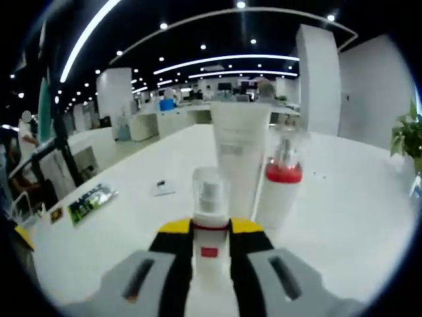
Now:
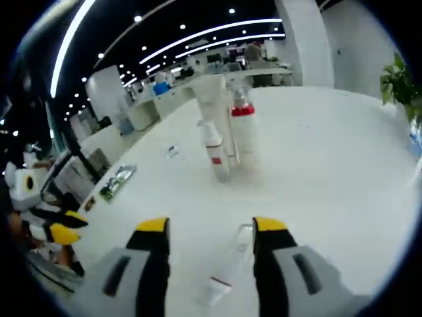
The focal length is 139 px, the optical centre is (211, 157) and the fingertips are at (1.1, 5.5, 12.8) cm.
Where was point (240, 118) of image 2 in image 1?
[281, 185]
